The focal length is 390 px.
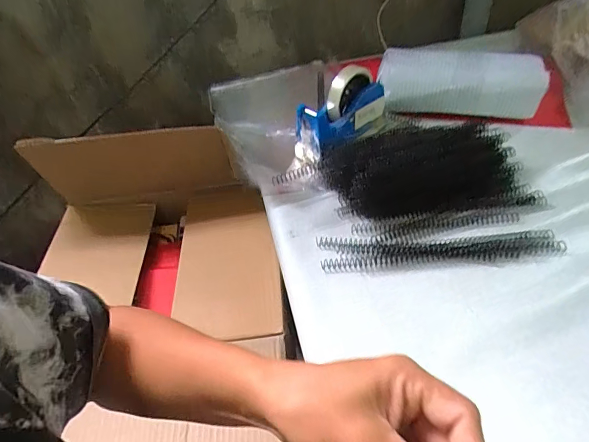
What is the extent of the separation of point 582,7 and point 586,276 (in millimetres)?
542

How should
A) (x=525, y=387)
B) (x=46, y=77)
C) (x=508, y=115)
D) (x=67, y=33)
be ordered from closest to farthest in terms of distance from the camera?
(x=525, y=387) → (x=508, y=115) → (x=67, y=33) → (x=46, y=77)

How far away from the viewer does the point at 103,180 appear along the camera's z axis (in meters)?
0.741

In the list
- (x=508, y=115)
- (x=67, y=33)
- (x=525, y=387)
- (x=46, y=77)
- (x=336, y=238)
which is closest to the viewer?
(x=525, y=387)

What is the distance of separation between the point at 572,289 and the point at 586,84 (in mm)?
396

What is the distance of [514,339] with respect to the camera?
15.28 inches

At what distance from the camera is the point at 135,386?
28.6 centimetres

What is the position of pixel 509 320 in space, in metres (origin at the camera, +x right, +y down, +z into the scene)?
(0.221, 0.102, 0.404)

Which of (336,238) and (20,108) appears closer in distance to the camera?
(336,238)

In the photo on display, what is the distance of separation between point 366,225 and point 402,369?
1.012 ft

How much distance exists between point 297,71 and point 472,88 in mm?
353

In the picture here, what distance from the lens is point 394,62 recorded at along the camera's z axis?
2.126 ft

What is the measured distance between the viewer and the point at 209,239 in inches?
26.95

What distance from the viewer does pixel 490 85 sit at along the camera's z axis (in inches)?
24.25

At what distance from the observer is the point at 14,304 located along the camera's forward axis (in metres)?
0.229

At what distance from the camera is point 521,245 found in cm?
46.2

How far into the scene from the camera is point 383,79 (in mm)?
673

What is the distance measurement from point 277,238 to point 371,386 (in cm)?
31.4

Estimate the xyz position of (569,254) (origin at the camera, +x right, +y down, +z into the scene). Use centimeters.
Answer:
(32.0, 3.9, 45.7)

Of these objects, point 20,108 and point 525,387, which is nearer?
point 525,387

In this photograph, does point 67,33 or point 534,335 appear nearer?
point 534,335

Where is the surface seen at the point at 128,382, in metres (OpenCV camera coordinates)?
(-0.121, 0.117, 0.288)

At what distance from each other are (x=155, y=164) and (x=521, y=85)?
621mm
